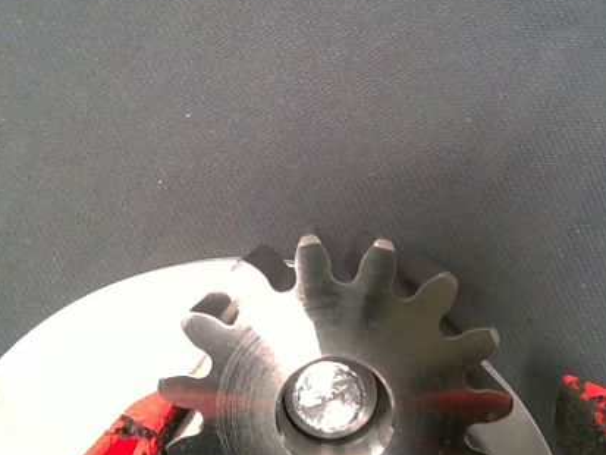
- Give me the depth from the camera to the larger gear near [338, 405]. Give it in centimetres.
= 7.9
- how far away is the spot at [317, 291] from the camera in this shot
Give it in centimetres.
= 7.7
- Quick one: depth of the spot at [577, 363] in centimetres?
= 11.1
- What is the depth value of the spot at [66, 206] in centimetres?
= 11.2
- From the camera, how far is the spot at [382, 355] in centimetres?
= 7.7
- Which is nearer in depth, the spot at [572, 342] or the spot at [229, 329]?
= spot at [229, 329]
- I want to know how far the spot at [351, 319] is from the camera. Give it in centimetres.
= 7.7
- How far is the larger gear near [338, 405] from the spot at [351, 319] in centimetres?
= 1.3
